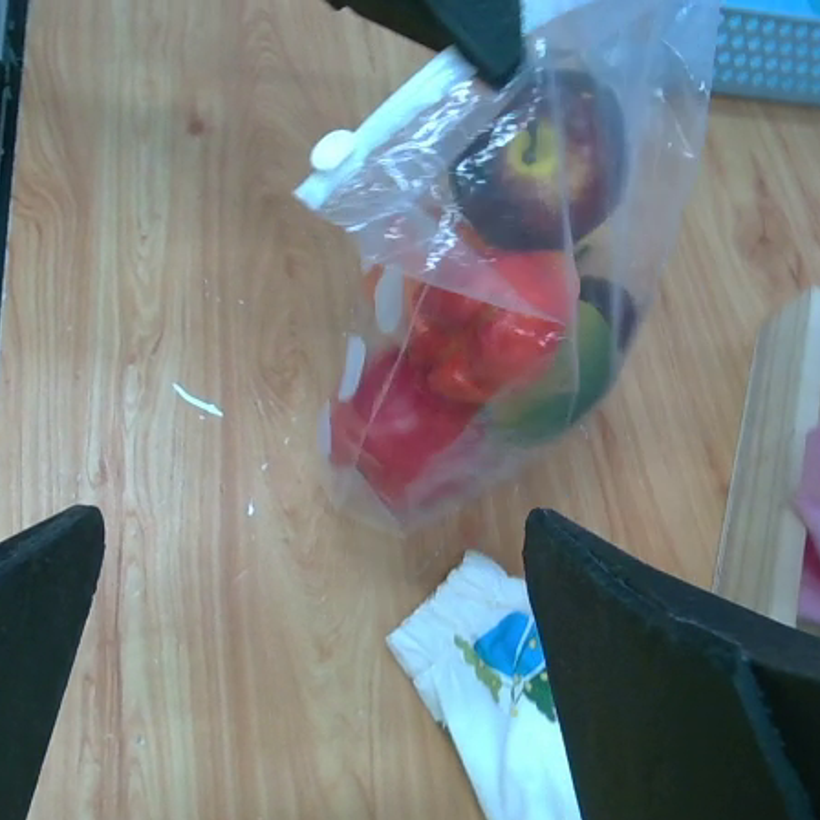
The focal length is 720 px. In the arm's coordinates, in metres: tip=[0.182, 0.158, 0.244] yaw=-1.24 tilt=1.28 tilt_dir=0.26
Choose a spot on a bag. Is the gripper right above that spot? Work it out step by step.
Bag: pixel (511, 215)
Spot straight below the gripper: (225, 654)
Error right in the picture ≈ 0.074 m
Error up in the picture ≈ 0.124 m
Picture right, in the arm's axes = (cos(yaw), sin(yaw)) = (cos(-1.24), sin(-1.24)) = (0.325, -0.946)
Picture up, in the arm's axes = (-sin(yaw), cos(yaw)) = (0.946, 0.325)
Move = error right × picture right + error up × picture up = 0.074 × (0.325, -0.946) + 0.124 × (0.946, 0.325) = (0.141, -0.030) m
Target = tip + move = (0.182, 0.158) + (0.141, -0.030) = (0.323, 0.128) m
Length of the move = √(0.141² + (-0.030)²) = 0.144 m
Lined up (within 0.02 m)? 0.144 ≥ 0.02, so no
